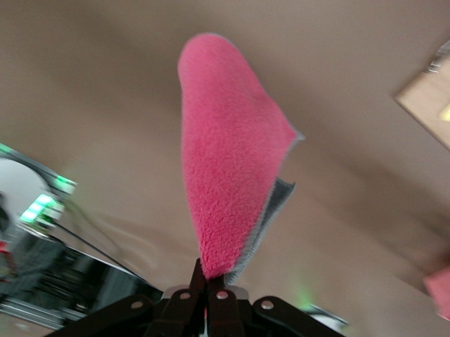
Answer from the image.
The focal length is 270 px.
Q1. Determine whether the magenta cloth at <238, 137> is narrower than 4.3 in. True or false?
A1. true

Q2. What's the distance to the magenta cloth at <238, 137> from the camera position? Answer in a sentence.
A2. In this image, the depth of the magenta cloth at <238, 137> is roughly 6.4 in.

